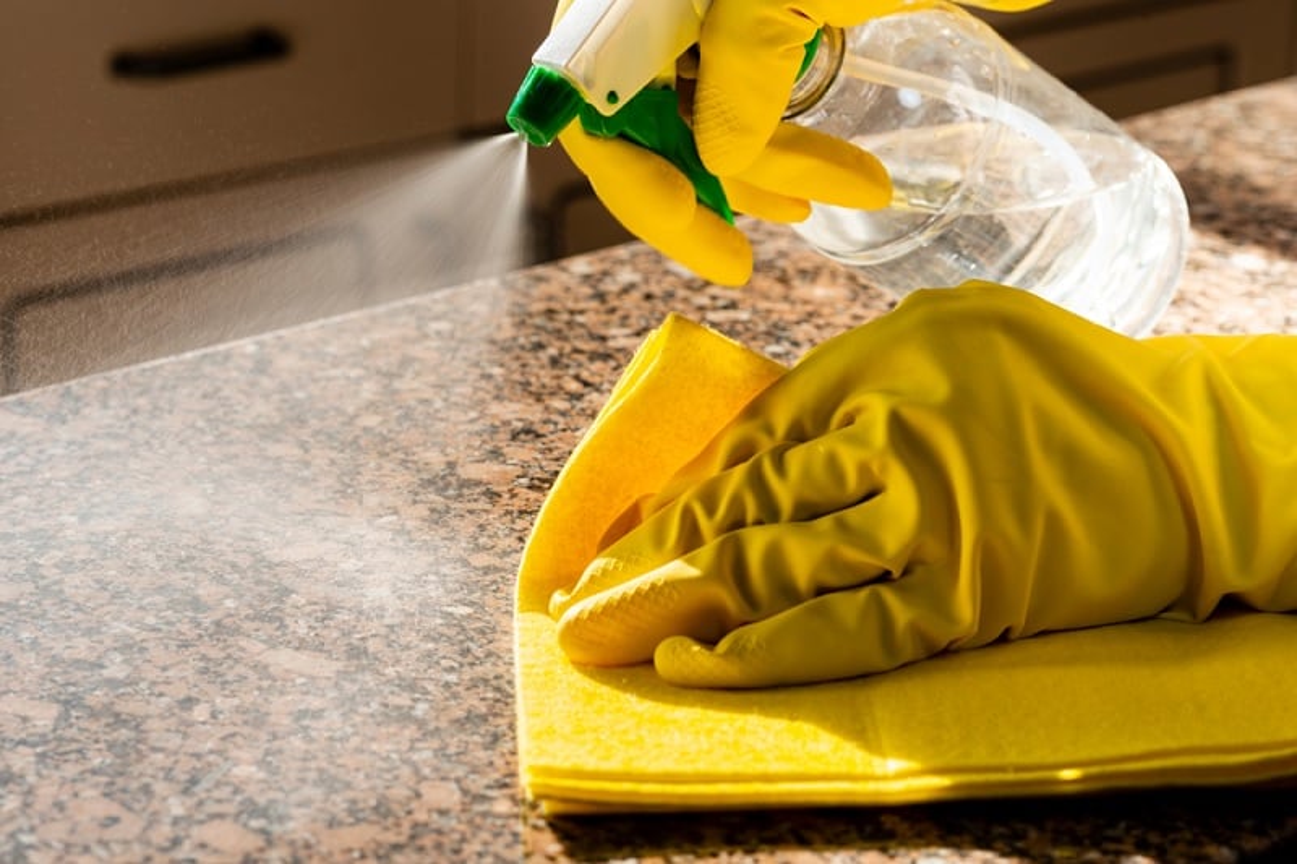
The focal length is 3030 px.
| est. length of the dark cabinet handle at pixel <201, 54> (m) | 0.120 |
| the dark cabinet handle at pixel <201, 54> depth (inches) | 78.8 |
